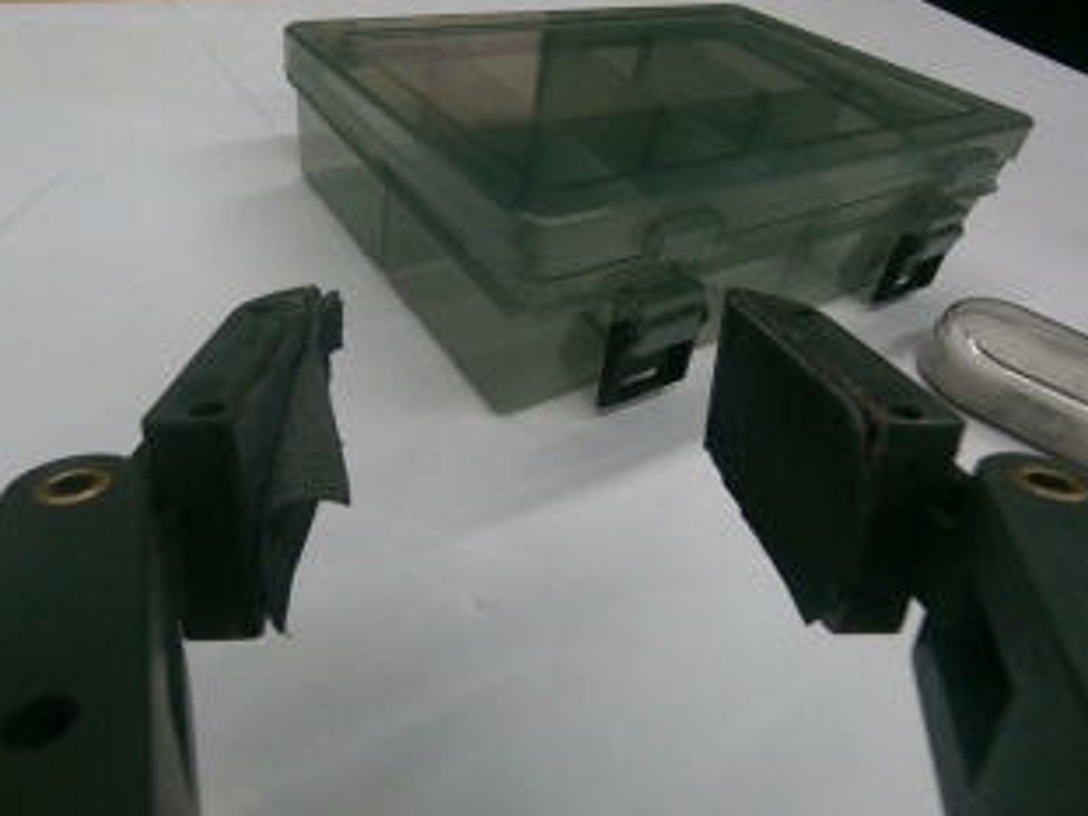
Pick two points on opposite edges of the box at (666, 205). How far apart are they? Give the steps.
True size: about 20.5 cm
Endpoints: (340, 218), (983, 194)
Apparent size = sqrt((983 - 340)^2 + (218 - 194)^2) = 643 px
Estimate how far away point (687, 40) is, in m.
0.304
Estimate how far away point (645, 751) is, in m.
0.133
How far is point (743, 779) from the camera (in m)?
0.132
